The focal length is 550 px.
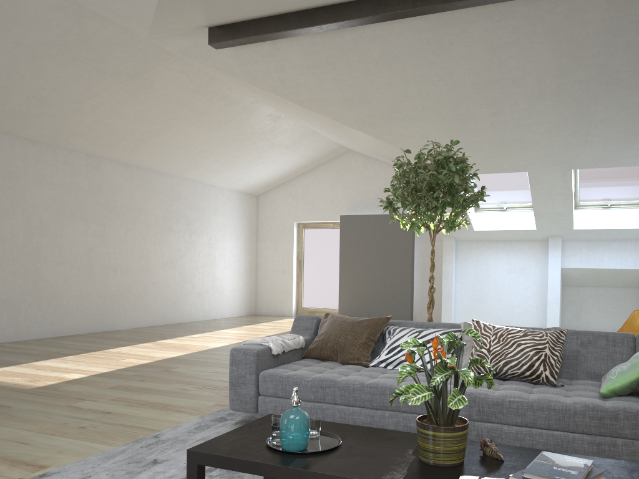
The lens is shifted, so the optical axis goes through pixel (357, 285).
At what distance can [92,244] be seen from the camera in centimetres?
865

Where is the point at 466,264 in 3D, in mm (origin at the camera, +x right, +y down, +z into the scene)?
(2010, -394, 10250)

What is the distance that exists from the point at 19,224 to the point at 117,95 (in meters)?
2.23

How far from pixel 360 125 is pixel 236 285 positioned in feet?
19.6

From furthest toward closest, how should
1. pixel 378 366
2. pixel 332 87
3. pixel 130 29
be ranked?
pixel 332 87 → pixel 130 29 → pixel 378 366

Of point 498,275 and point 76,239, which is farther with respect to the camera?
point 498,275

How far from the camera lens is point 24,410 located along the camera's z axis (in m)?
3.90

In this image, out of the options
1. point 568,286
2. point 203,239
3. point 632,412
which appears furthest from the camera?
point 203,239

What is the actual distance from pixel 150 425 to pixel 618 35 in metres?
5.37

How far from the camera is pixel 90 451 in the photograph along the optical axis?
10.0 ft

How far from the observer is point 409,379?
319 centimetres

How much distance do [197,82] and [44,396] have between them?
493 cm

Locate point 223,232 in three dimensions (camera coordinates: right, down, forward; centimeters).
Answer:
(-286, -111, 1175)

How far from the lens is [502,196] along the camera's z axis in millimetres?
9300

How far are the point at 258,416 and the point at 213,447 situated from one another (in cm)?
173

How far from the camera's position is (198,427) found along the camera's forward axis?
354 cm

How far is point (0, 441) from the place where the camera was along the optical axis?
319 centimetres

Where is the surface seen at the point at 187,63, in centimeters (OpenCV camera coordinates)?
(-220, -286, 714)

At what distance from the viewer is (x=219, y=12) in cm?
499

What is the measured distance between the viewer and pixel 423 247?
11.4 m

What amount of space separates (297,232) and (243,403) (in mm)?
9566

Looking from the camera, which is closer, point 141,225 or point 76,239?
point 76,239

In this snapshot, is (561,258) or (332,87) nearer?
(332,87)
